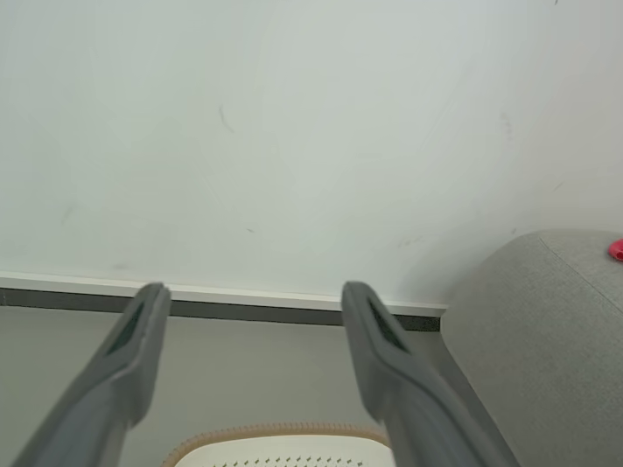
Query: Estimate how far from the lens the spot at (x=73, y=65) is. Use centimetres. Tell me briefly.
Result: 50.2 cm.
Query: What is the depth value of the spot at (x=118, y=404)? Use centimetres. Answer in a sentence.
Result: I'd estimate 7.3 cm.
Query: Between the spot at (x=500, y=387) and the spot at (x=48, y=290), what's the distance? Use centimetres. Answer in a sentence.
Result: It comes to 70.9 cm.
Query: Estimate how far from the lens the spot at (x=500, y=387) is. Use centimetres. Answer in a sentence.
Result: The depth is 62.3 cm.
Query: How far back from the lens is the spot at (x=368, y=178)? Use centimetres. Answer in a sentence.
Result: The depth is 70.3 cm.
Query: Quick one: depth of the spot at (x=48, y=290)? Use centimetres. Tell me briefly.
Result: Somewhere near 64.7 cm.
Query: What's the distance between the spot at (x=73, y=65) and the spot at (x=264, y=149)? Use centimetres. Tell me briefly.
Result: Best guess: 27.3 cm.
